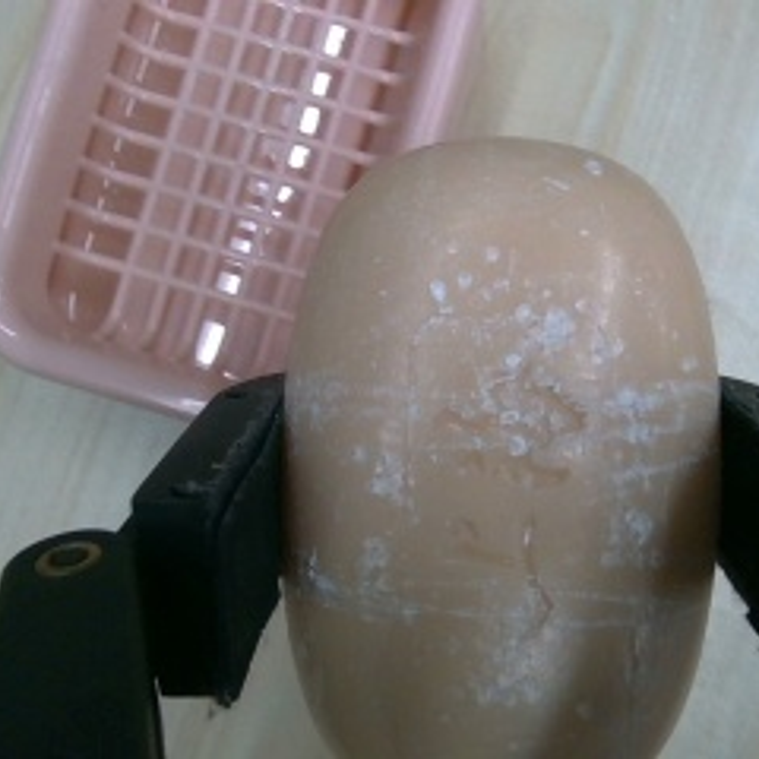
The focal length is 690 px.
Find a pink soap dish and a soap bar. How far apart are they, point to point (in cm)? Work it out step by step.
Pink soap dish: at (213, 112), depth ≈ 15.8 cm
Soap bar: at (501, 387), depth ≈ 7.6 cm
Gap in the image plane ≈ 8.5 cm
Depth gap = 15.8 − 7.6 = 8.2 cm
Straight-line distance = √(gap in the image plane² + depth gap²) = √(8.5² + 8.2²) = 11.8 cm
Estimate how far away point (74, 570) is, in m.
0.064
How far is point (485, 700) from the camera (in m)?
0.076
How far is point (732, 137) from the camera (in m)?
0.172
